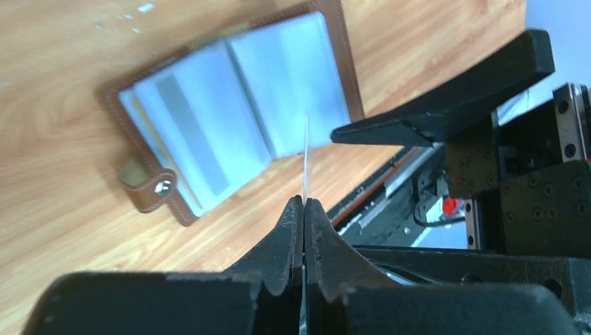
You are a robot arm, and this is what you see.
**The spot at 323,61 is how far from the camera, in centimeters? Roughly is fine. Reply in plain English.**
From where the picture was taken, the spot at 323,61 is about 22 centimeters away.

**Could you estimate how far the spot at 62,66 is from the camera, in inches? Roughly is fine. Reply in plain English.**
From the lens, the spot at 62,66 is about 7 inches away.

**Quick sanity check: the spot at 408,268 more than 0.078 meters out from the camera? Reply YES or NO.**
YES

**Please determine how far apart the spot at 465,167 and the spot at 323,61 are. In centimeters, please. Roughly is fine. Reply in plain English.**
distance from the spot at 465,167 to the spot at 323,61 is roughly 11 centimeters

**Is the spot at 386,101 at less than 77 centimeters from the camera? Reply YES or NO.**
YES

